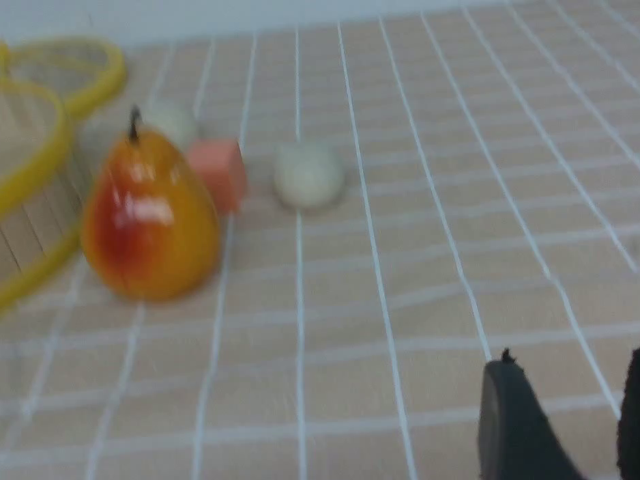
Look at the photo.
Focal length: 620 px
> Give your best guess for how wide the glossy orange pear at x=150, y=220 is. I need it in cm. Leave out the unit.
8.4
